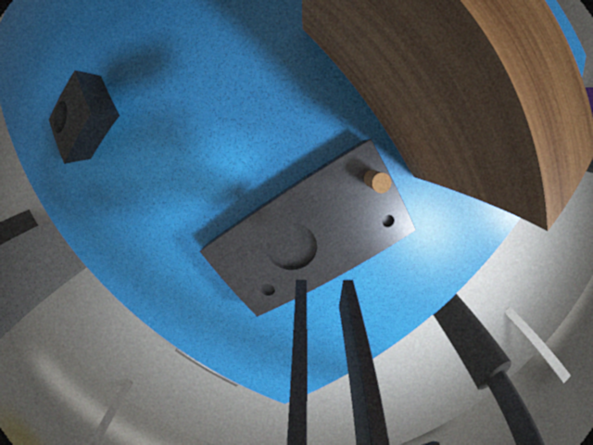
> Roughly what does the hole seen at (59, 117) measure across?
1.2 inches
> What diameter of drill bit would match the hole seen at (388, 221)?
0.4 inches
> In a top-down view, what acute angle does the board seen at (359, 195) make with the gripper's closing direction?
34°
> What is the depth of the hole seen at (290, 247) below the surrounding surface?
0.2 inches
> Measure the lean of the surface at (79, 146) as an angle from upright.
0°
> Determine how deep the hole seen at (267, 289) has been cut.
0.2 inches
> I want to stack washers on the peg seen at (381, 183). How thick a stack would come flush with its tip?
0.7 inches
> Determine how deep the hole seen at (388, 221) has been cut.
0.2 inches
